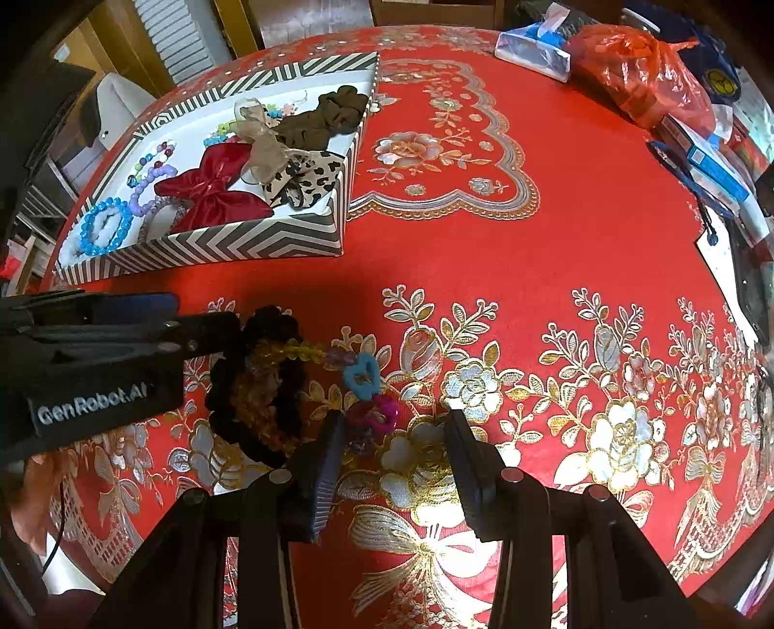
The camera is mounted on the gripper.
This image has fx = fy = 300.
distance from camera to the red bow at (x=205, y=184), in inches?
Around 6 in

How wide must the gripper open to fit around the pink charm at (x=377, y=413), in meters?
Around 0.02 m

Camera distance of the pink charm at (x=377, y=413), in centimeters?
Around 13 cm

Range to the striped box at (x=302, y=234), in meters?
Around 0.13 m

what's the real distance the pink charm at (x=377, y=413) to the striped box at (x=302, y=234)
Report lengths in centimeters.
Around 9 cm

